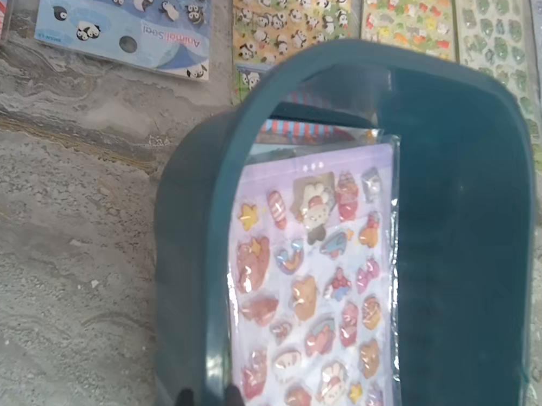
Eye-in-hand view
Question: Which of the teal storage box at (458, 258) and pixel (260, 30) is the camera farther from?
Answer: pixel (260, 30)

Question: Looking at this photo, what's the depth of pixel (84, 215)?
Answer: approximately 17.4cm

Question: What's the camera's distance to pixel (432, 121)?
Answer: approximately 16.4cm

